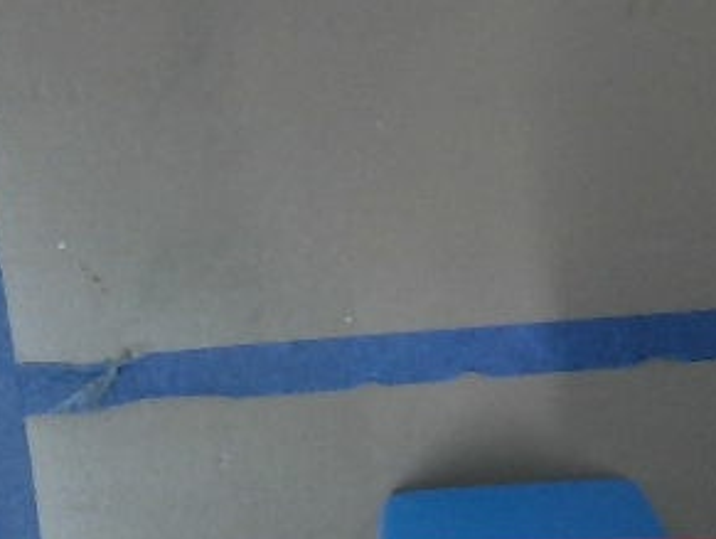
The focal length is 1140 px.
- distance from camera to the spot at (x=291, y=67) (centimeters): 20.7
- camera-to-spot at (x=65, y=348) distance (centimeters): 21.6
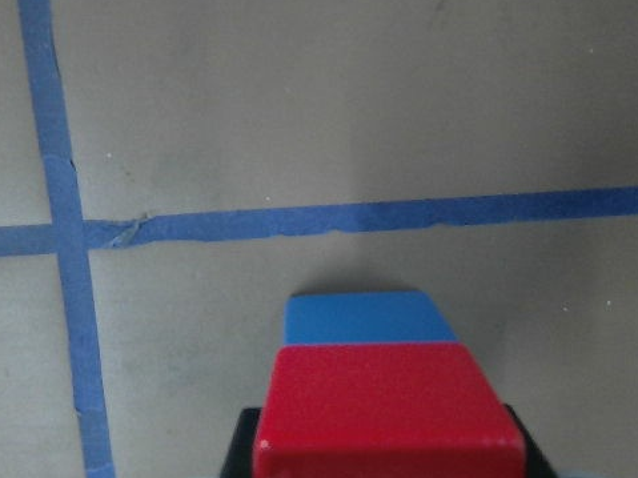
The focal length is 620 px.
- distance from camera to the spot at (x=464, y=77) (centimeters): 19.8
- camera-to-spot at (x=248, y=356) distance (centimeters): 21.7
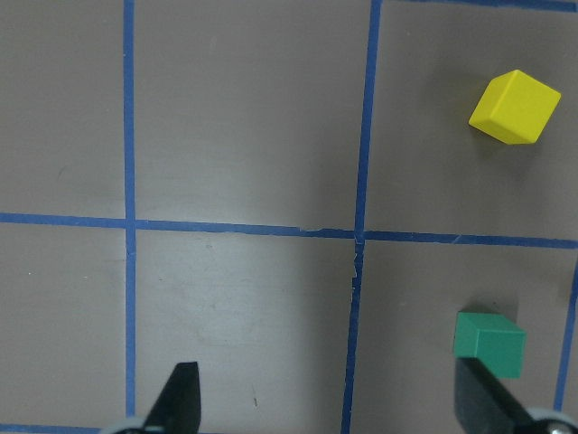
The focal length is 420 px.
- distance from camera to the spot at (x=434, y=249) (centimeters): 44.9
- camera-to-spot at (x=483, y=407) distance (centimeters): 12.3
